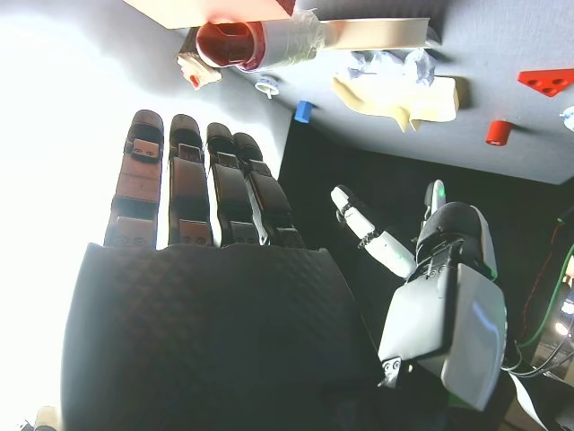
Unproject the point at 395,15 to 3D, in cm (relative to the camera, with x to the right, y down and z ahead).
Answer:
(9.9, -20.1, 25.6)

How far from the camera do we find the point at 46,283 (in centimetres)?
35.3

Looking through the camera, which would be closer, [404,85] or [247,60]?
[247,60]

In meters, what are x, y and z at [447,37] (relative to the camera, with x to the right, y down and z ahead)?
(0.154, -0.189, 0.266)

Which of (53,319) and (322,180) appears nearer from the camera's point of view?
(53,319)

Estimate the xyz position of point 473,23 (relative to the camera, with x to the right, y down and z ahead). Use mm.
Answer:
(164, -183, 238)

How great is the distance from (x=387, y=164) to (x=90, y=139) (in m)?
0.747

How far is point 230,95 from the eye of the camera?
0.498m

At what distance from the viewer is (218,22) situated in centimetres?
15.8

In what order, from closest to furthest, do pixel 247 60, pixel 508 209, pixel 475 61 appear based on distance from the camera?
pixel 247 60, pixel 475 61, pixel 508 209

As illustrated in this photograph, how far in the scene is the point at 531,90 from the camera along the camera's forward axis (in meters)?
0.314

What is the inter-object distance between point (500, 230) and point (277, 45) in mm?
810

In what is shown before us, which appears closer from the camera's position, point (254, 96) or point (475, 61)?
point (475, 61)

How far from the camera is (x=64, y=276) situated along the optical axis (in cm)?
36.7

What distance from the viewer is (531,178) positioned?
0.688m

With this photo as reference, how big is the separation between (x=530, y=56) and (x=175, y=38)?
44.0 centimetres

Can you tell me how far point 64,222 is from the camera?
0.356 m

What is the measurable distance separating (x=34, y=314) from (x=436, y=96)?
0.614 m

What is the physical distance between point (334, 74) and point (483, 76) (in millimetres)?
193

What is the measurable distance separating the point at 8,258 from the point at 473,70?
0.582 meters

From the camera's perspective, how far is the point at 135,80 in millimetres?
382

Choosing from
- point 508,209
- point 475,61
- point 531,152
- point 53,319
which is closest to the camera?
point 475,61

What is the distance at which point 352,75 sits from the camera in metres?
0.353
